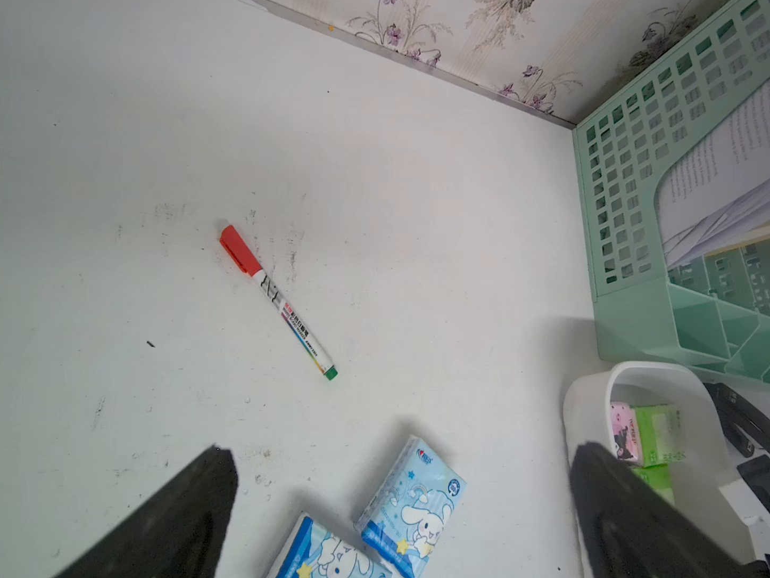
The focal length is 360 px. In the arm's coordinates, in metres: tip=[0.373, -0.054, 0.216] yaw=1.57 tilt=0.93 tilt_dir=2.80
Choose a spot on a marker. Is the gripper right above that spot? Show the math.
Marker: at (233, 242)
Where the gripper would land: (295, 432)
Error right in the picture ≈ -0.064 m
Error up in the picture ≈ 0.132 m
Picture right, in the arm's axes = (cos(yaw), sin(yaw)) = (cos(1.57), sin(1.57)) = (0.001, 1.000)
Picture up, in the arm's axes = (-sin(yaw), cos(yaw)) = (-1.000, 0.001)
Move = error right × picture right + error up × picture up = -0.064 × (0.001, 1.000) + 0.132 × (-1.000, 0.001) = (-0.132, -0.064) m
Target = tip + move = (0.373, -0.054) + (-0.132, -0.064) = (0.241, -0.118) m
Length of the move = √((-0.132)² + (-0.064)²) = 0.147 m
Lined up (within 0.02 m)? 0.147 ≥ 0.02, so no
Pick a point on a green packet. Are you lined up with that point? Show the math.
Green packet: at (659, 419)
Where the gripper would land: (295, 432)
Error right in the picture ≈ 0.366 m
Error up in the picture ≈ 0.005 m
Picture right, in the arm's axes = (cos(yaw), sin(yaw)) = (cos(1.57), sin(1.57)) = (0.001, 1.000)
Picture up, in the arm's axes = (-sin(yaw), cos(yaw)) = (-1.000, 0.001)
Move = error right × picture right + error up × picture up = 0.366 × (0.001, 1.000) + 0.005 × (-1.000, 0.001) = (-0.005, 0.366) m
Target = tip + move = (0.373, -0.054) + (-0.005, 0.366) = (0.368, 0.312) m
Length of the move = √((-0.005)² + 0.366²) = 0.366 m
Lined up (within 0.02 m)? 0.366 ≥ 0.02, so no
